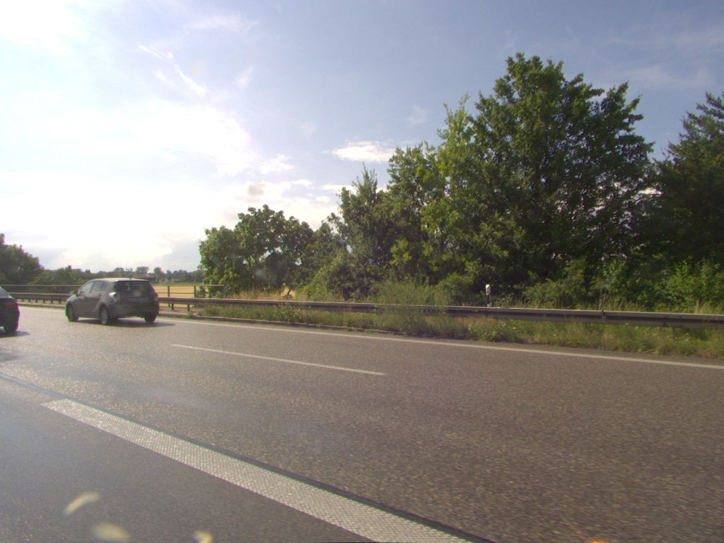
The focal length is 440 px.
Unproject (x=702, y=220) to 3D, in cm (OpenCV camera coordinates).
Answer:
(1157, -166, 1509)

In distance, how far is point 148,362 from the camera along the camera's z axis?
319 inches

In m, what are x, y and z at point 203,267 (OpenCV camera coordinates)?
(-11.22, -0.28, 31.47)

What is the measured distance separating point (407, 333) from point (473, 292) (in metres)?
4.14

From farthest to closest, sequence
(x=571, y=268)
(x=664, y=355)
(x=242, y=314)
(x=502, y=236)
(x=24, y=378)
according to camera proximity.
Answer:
(x=242, y=314) > (x=502, y=236) > (x=571, y=268) > (x=664, y=355) > (x=24, y=378)

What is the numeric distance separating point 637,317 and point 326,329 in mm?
8675

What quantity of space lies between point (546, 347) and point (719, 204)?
28.6 feet

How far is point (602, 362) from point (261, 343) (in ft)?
24.0

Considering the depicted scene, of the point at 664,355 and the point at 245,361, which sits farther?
the point at 664,355

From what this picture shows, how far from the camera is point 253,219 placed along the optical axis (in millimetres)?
28438

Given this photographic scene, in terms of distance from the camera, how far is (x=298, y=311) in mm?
15613

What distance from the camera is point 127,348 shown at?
9990 mm

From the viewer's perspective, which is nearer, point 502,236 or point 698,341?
point 698,341

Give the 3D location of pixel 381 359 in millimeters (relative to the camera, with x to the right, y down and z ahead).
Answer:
(367, 1605, 8446)

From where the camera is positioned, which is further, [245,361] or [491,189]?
[491,189]

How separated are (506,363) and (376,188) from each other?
43.7 feet

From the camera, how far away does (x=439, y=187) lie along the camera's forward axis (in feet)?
57.9

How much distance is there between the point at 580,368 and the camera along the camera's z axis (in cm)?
752

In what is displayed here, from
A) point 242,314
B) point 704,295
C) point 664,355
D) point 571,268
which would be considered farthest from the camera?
point 242,314

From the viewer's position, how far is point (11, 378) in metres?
6.89

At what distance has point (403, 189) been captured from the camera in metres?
18.1

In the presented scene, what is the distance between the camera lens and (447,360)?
8278 millimetres

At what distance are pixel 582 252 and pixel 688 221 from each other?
384cm
